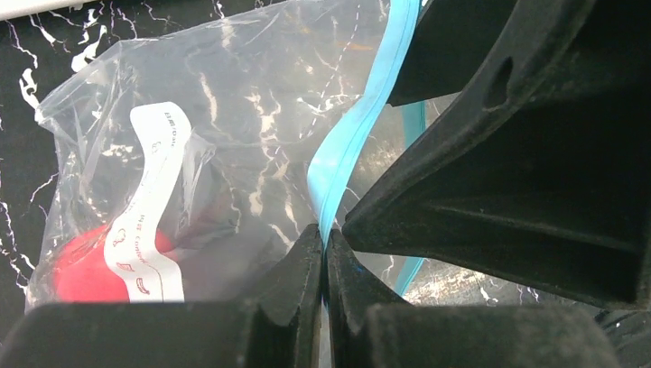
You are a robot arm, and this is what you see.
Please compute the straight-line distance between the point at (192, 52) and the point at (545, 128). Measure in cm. 33.6 cm
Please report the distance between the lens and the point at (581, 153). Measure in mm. 80 mm
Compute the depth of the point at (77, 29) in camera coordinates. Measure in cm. 35.1 cm
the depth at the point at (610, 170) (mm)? 80 mm
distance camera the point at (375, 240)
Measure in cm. 12.2 cm
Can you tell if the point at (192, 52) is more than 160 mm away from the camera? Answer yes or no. yes
